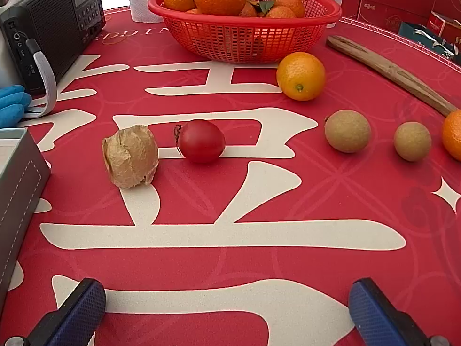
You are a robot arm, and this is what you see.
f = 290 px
More than 0.01 m wide: is that true of the red fruit at <200, 140>? Answer yes or no.

Yes.

What is the distance between the camera and the red fruit at <200, 140> in meters? Leave out the unit.

0.139

Can you measure the red fruit at <200, 140> to the smooth orange at <302, 77> in meters? Leave out the unit.

0.080

